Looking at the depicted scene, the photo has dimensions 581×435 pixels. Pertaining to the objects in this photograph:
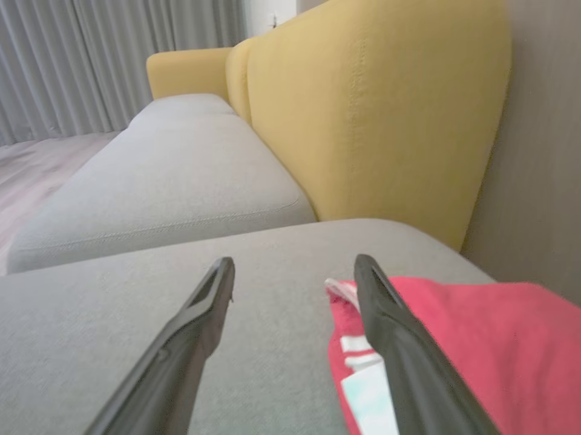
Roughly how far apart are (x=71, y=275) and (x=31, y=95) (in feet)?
11.95

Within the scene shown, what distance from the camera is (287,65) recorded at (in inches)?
28.63

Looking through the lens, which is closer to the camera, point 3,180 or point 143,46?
point 3,180

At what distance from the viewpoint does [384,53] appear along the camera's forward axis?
44.1 centimetres

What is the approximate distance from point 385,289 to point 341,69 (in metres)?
0.46

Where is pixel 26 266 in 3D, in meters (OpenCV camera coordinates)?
(-0.434, 0.079, 0.475)

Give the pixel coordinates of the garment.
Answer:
(508, 350)

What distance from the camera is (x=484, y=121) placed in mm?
509

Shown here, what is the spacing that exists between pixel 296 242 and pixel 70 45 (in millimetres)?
3575

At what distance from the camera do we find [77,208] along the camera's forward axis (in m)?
0.54

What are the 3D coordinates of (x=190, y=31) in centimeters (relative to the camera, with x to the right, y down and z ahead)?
(-96.5, -180.8, 301.3)

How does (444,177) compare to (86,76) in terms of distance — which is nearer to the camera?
(444,177)

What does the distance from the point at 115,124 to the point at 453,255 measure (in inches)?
142.18

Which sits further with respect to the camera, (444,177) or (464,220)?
(464,220)

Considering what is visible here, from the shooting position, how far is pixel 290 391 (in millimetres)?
190

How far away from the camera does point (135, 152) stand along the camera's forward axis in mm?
855

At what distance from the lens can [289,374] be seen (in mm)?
201

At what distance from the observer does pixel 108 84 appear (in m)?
3.02
